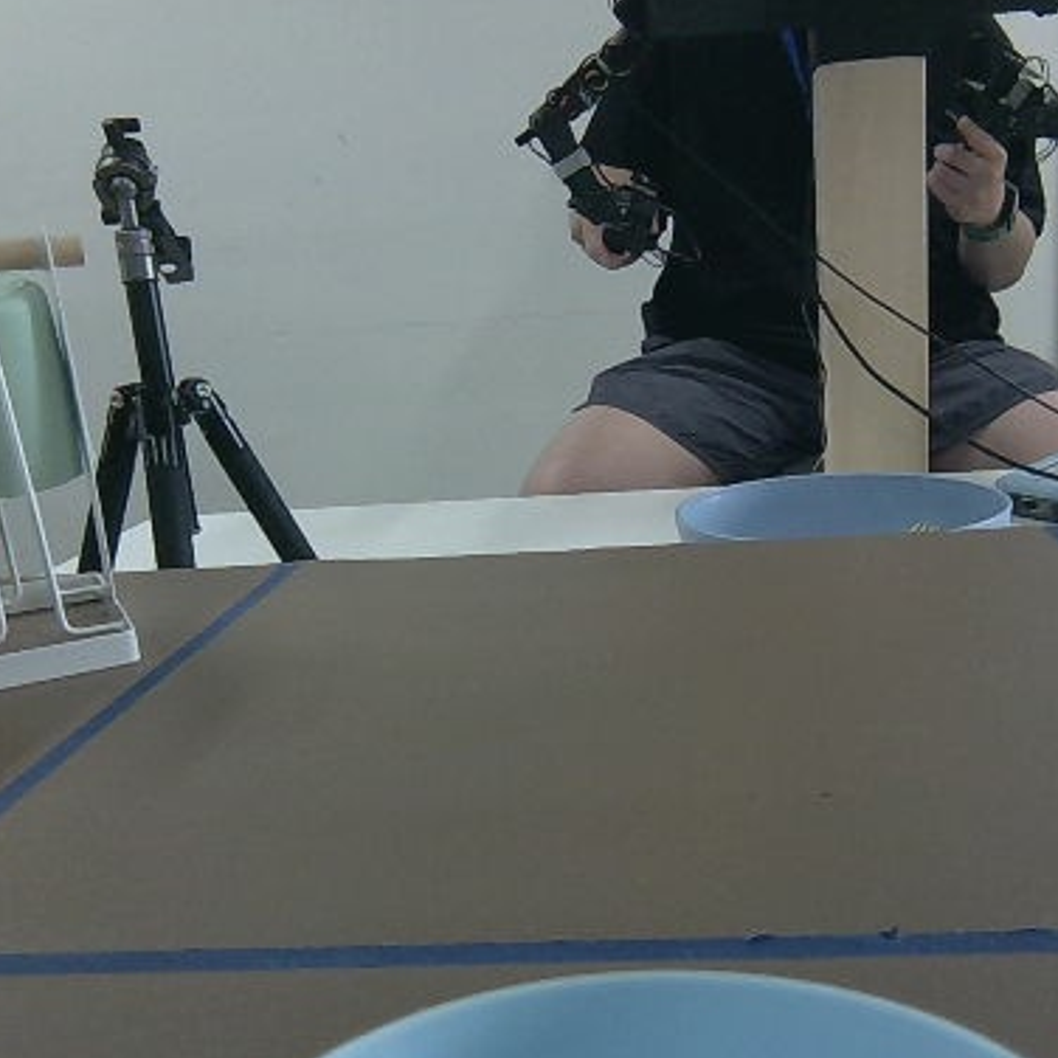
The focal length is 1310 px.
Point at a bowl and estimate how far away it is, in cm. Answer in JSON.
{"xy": [823, 502], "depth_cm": 85.9}
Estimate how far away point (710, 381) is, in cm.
149.6
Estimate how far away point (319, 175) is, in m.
2.423
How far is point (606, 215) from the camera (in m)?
1.555
